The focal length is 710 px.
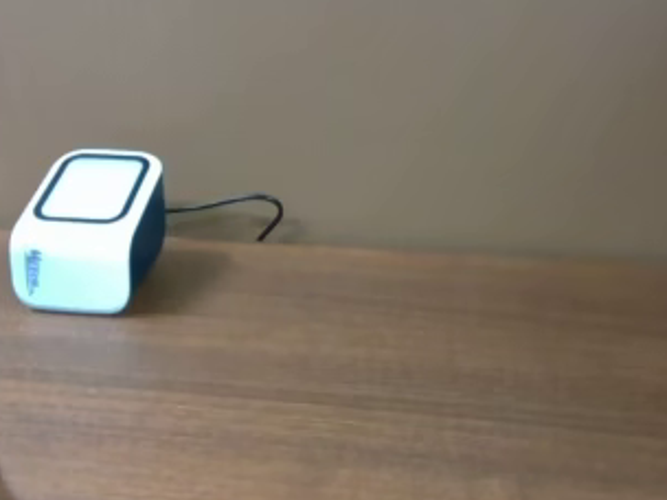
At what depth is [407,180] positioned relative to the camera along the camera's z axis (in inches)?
24.12

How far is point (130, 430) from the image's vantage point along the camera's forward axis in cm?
40.0

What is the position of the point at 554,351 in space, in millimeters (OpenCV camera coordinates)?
(151, 70, 481)

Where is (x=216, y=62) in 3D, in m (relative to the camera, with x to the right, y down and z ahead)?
(-0.095, -0.153, 0.588)

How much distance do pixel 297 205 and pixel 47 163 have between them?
0.228m

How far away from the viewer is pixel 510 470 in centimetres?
37.5

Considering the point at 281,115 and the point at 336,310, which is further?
the point at 281,115

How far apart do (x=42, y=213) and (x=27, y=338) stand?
0.307 feet

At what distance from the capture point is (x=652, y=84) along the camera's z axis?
557 mm

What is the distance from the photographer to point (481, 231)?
62.4cm

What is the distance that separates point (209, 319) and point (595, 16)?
0.370m

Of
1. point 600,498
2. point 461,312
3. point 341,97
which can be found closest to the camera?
point 600,498

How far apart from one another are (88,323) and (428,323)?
243 mm

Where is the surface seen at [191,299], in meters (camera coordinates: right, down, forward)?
(-0.107, 0.038, 0.544)

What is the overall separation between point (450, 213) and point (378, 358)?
19.5 cm

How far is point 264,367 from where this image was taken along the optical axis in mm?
460

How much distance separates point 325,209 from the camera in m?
0.632

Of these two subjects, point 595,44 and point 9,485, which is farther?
point 595,44

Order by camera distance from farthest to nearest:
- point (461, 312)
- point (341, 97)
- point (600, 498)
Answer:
point (341, 97)
point (461, 312)
point (600, 498)

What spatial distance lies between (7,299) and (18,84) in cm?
19.5

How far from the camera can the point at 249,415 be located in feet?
1.358

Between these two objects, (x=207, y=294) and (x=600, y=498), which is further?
(x=207, y=294)

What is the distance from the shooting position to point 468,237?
2.061 ft
